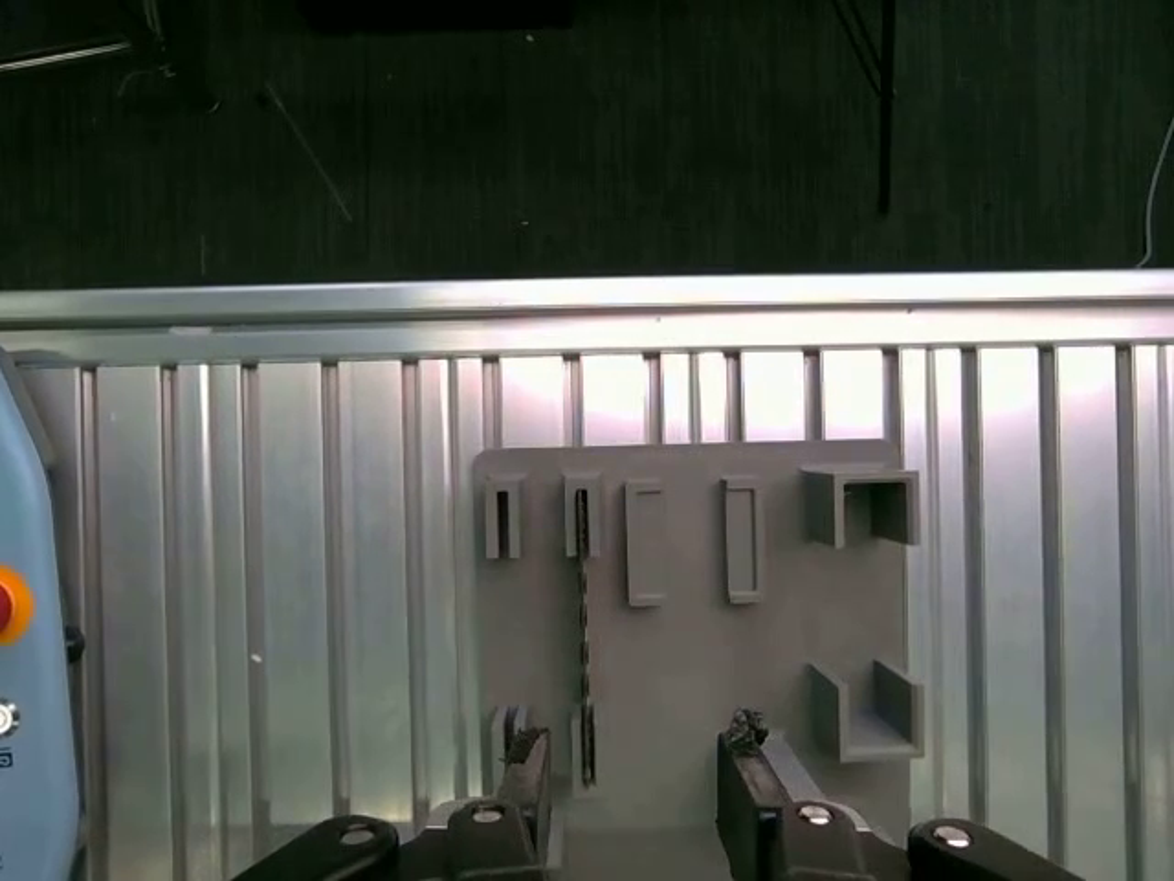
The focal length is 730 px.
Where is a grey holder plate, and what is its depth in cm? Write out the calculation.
Location: (727, 604)
Opposite edges: (478, 644), (902, 637)
Span in the image = √((902 − 478)² + (644 − 637)²) = 424 px
Real span ≈ 20.6 cm
Distance from the camera = focal length × real span / span in the image = 730 × 20.6 / 424 = 35.5 cm
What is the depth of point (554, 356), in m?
0.358
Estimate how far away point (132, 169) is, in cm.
118.7
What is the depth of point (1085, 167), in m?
1.204
